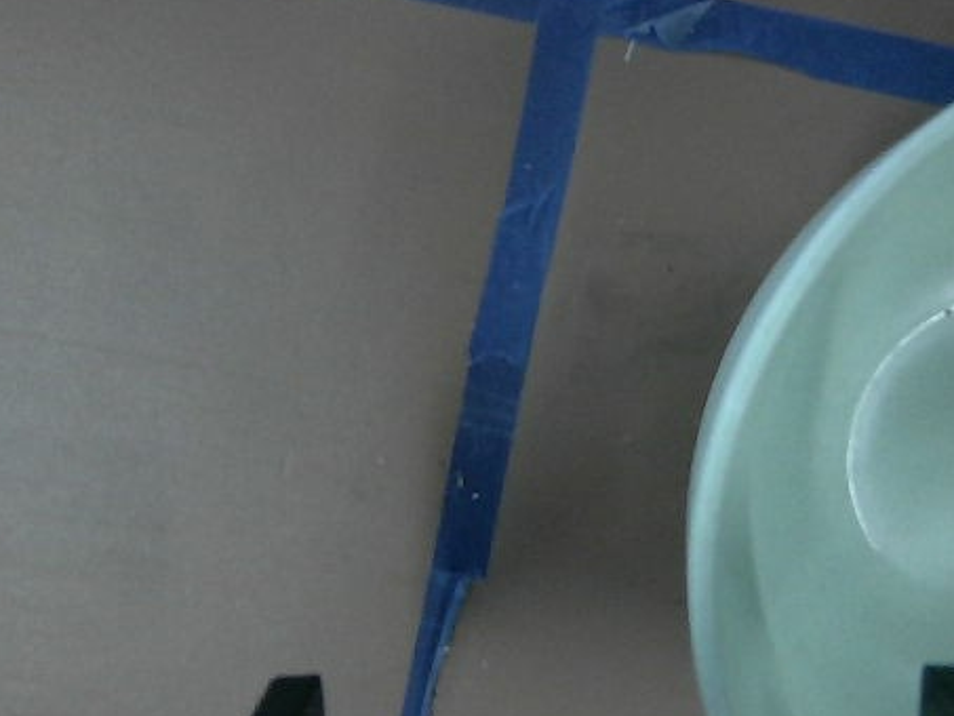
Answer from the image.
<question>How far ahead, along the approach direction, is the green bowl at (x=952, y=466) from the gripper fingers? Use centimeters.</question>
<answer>Something like 2.0 centimeters.</answer>
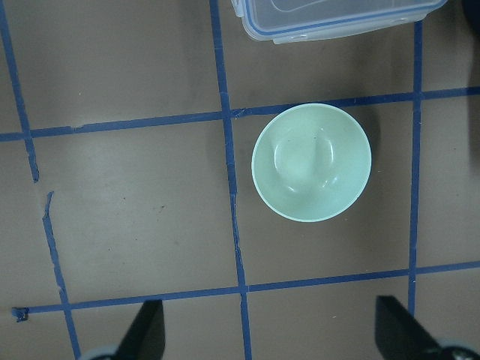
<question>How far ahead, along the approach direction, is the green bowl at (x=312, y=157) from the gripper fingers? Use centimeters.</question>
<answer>Something like 29.4 centimeters.</answer>
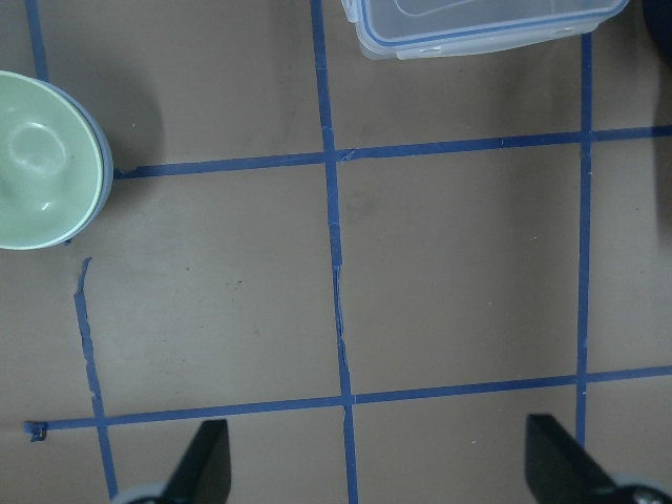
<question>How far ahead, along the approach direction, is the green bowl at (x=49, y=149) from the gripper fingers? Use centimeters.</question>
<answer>Something like 28.0 centimeters.</answer>
